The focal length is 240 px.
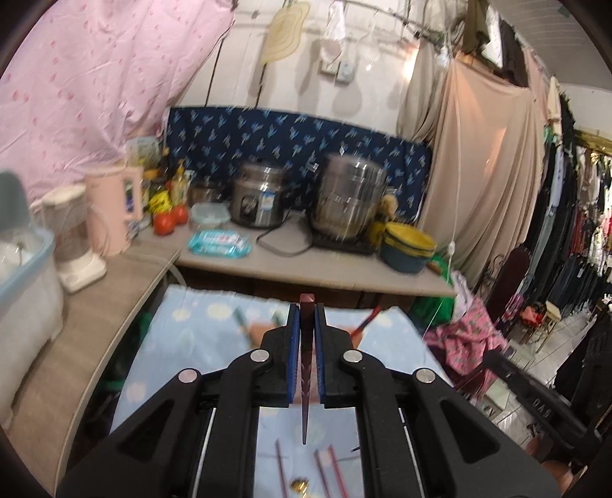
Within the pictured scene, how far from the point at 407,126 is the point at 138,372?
4.995 ft

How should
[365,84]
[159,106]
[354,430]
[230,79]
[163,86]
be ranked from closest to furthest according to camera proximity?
[354,430]
[163,86]
[159,106]
[230,79]
[365,84]

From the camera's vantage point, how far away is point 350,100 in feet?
3.613

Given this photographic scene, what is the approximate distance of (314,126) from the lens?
104.6 centimetres

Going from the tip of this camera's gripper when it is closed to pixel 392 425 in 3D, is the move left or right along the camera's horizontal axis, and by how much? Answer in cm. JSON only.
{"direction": "right", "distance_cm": 2.4}

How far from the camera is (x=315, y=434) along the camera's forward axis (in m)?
0.300

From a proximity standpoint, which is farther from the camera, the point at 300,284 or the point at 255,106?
the point at 255,106

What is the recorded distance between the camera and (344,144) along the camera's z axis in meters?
1.098

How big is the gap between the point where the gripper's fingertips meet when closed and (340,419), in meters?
0.345

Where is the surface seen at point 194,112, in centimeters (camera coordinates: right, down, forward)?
(-56.7, -69.1, 95.3)

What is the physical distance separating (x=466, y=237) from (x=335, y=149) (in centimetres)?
94.1

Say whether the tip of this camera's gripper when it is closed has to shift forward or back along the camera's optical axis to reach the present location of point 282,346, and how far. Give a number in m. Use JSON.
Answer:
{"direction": "back", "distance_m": 0.043}

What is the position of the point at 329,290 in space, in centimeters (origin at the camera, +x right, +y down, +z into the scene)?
(8.8, 15.8, 87.3)

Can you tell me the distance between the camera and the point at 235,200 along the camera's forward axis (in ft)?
3.013

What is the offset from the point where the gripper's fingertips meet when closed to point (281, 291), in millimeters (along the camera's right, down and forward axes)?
(-91, 120, 711)

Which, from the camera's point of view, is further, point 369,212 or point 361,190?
point 369,212

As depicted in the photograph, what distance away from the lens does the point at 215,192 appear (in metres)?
1.041

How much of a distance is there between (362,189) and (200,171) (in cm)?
85.0

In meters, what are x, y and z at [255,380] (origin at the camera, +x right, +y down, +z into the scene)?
(-0.017, 0.045, 0.069)

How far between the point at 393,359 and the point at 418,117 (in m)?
1.223

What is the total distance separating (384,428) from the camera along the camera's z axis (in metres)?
0.048

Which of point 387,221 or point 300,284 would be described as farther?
point 387,221

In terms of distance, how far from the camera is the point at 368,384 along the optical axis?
6.6 centimetres

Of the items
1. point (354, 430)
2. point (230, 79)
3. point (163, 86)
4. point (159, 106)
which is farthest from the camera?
point (230, 79)

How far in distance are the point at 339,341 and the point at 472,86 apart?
58.96 inches

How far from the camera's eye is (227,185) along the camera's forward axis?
1.122 metres

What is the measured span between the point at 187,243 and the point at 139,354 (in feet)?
1.522
